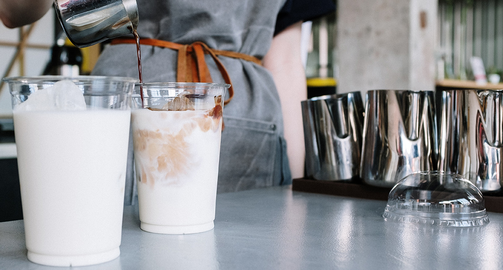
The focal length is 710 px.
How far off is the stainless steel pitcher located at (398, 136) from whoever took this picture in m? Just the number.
0.723

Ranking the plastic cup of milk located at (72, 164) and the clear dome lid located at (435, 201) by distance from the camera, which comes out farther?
clear dome lid

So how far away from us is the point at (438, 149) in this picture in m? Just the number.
0.724

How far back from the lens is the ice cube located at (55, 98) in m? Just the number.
0.494

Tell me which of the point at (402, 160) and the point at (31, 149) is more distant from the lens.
point at (402, 160)

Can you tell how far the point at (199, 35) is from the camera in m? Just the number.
0.883

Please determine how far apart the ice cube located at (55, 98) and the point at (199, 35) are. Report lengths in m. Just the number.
0.407

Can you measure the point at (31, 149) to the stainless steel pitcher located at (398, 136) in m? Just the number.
0.378

